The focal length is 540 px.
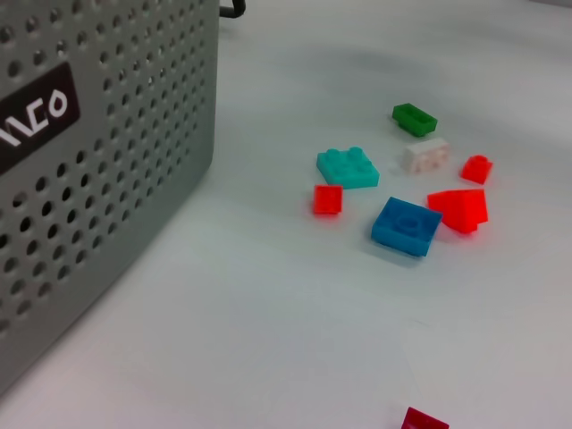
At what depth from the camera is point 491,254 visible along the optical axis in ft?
0.996

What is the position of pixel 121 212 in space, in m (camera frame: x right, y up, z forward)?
(-0.070, 0.003, 0.239)

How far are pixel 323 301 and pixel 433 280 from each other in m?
0.062

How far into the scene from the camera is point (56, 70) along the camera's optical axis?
17.7cm

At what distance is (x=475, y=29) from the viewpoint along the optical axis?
1.996 ft

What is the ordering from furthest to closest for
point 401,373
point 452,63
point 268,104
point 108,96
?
point 452,63, point 268,104, point 401,373, point 108,96

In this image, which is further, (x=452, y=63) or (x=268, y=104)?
(x=452, y=63)

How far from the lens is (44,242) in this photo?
0.196 metres

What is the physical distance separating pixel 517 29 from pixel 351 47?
217 mm

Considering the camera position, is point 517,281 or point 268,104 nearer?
point 517,281

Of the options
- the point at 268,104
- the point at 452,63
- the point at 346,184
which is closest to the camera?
the point at 346,184

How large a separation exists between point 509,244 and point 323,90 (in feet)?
0.690

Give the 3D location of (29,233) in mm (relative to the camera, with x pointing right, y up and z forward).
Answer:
(-86, -5, 188)

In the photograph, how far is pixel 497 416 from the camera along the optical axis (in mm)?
223

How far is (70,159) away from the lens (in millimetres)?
196

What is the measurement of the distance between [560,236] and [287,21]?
1.243 feet

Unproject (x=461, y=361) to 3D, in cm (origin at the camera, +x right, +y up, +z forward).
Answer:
(8.0, -6.4, 24.3)

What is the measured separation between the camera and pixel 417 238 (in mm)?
289

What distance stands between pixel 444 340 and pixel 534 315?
0.052 m

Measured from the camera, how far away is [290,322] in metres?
0.253

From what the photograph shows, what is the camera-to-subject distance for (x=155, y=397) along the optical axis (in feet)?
0.713

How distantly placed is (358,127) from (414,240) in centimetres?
14.6

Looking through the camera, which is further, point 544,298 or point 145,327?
point 544,298
